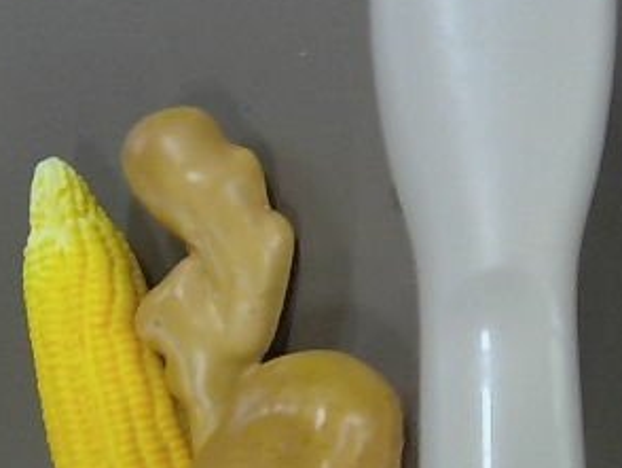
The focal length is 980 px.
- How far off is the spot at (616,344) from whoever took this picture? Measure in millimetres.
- around 270 millimetres
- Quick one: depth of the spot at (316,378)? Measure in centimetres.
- around 28.4 centimetres
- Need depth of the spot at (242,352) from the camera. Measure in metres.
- around 0.322 metres
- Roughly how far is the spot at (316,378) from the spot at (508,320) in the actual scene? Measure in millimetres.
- around 153 millimetres
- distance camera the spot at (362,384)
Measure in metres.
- around 0.284 metres
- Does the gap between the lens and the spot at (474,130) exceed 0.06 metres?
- yep
